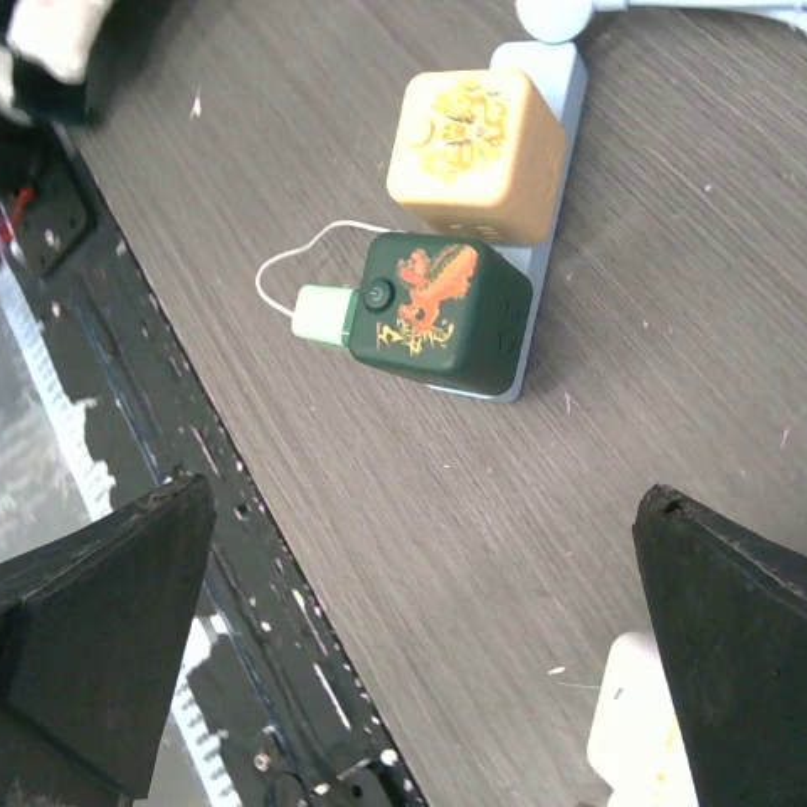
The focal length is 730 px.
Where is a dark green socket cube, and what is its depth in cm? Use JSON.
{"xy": [446, 295], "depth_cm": 28.6}
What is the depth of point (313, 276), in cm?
42.9
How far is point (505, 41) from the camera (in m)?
0.385
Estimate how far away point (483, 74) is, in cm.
29.0
